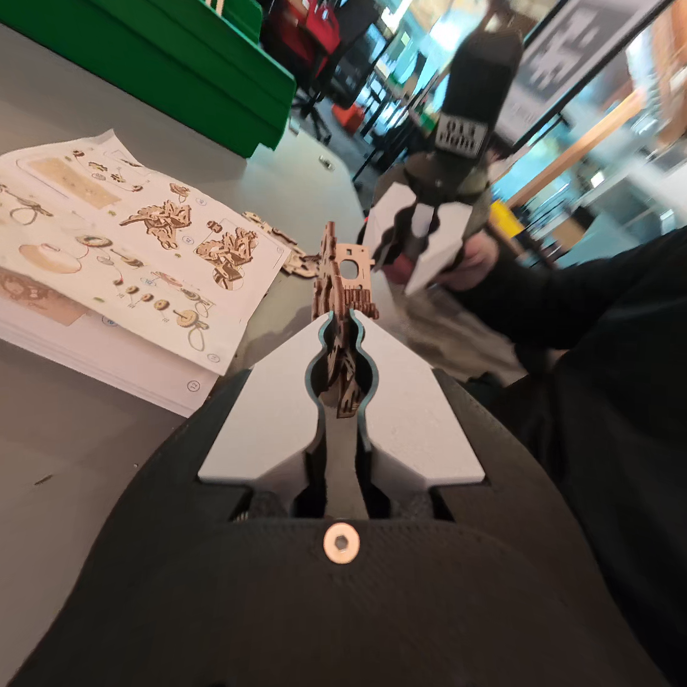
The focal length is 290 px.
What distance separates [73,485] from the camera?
0.392 ft

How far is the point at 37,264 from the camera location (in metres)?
0.125

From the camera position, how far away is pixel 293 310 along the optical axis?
0.870 ft

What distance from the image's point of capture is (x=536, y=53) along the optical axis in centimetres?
60.5

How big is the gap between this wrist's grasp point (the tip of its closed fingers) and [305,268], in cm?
17.6

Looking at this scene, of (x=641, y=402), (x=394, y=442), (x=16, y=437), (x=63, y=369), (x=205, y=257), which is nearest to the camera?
(x=394, y=442)

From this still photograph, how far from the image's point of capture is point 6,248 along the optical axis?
120mm

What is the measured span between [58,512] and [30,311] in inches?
3.50

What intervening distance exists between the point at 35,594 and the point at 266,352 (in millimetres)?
151

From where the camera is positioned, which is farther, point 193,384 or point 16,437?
point 193,384

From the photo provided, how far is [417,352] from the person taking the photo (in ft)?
6.242

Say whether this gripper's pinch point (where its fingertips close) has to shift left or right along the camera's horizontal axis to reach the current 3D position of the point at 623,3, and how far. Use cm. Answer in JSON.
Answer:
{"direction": "right", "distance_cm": 48.0}

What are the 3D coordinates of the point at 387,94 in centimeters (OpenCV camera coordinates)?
(60.0, -340.0, 394.4)

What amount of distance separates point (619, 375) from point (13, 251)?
42.9 cm

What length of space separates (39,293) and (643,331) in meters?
0.440

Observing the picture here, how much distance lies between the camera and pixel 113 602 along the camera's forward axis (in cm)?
4.6

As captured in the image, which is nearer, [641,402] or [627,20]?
[641,402]

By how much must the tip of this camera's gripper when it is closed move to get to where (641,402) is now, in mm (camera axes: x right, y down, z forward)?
(256, 66, 96)

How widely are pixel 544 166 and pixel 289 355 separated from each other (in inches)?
246.82

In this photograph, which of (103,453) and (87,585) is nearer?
(87,585)

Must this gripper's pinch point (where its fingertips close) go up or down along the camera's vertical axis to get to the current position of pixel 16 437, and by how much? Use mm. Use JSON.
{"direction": "down", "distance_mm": 53}

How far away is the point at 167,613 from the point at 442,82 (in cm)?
564.3

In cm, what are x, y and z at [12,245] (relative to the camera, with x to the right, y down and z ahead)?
(-14.2, -4.2, 12.4)

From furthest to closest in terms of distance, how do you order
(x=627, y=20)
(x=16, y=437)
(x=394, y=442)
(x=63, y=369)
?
(x=627, y=20) → (x=63, y=369) → (x=16, y=437) → (x=394, y=442)

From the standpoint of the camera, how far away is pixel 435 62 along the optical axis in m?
4.247

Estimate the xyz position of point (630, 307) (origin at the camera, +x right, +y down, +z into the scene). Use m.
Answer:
(0.295, -0.037, 0.296)

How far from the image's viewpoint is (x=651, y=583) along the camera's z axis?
20.3cm
